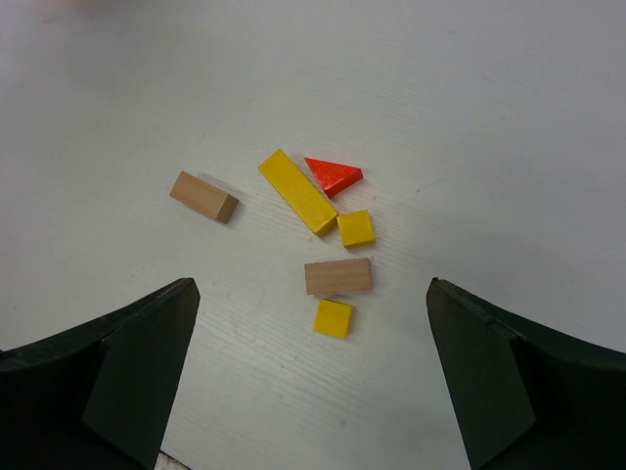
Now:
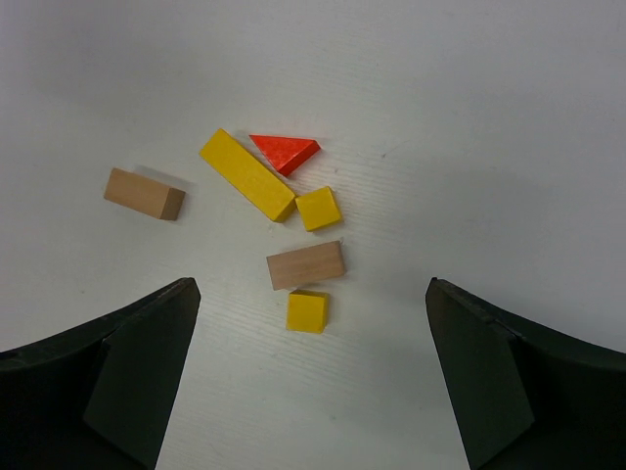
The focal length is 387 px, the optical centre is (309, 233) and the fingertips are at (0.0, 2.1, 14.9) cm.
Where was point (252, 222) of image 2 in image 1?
[295, 233]
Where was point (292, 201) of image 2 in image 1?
[334, 218]
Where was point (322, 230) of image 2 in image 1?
[356, 247]
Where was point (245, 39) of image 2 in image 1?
[310, 77]
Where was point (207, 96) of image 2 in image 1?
[271, 120]
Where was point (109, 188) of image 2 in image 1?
[175, 188]
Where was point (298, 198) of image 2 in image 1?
[339, 216]
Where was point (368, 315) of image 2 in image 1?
[388, 330]
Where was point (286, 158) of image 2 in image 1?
[333, 181]
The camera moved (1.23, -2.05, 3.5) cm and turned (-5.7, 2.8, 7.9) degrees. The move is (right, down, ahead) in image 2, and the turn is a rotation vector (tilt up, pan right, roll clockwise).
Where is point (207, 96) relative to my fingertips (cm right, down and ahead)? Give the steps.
In image 1: (271, 120)
Lens distortion: small
Corrected for the turn = (271, 120) rotated by (5.7, -2.8, -7.9) degrees = (232, 84)
Disparity in x = 232 − 207 = 25 px
Pixels from centre = 232 − 309 = -77 px
Depth = (focal length × move right − pixels from centre × move ahead) ÷ disparity = (387 × 1.23 − (-77) × 3.5) ÷ 25 = (476.01 − (-269.5)) ÷ 25 = 745.51 ÷ 25 = 29.8 cm
Right of the camera = (x − centre x) × depth ÷ focal length = (207 − 309) × 29.8 ÷ 387 = -7.9 cm
Down from the camera = (y − centre y) × depth ÷ focal length = (96 − 233) × 29.8 ÷ 387 = -10.5 cm
From the fingertips = (right, down, depth) − fingertips = (-7.9, -10.5, 29.8) − (0.0, 2.1, 14.9) = (-7.9, -12.6, 14.9) cm
Is that point where the fingertips would close? no
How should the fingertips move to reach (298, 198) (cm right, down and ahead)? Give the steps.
In image 1: (339, 216)
Lens distortion: small
Corrected for the turn = (339, 216) rotated by (5.7, -2.8, -7.9) degrees = (315, 175)
Disparity in y = 175 − 198 = -23 px
Pixels from centre = 175 − 233 = -58 px
Depth = (focal length × move down − pixels from centre × move ahead) ÷ disparity = (387 × (-2.05) − (-58) × 3.5) ÷ (-23) = (-793.35 − (-203)) ÷ (-23) = -590.35 ÷ (-23) = 25.7 cm
Right of the camera = (x − centre x) × depth ÷ focal length = (298 − 309) × 25.7 ÷ 387 = -0.7 cm
Down from the camera = (y − centre y) × depth ÷ focal length = (198 − 233) × 25.7 ÷ 387 = -2.3 cm
From the fingertips = (right, down, depth) − fingertips = (-0.7, -2.3, 25.7) − (0.0, 2.1, 14.9) = (-0.7, -4.4, 10.8) cm
Is that point where the fingertips would close? no
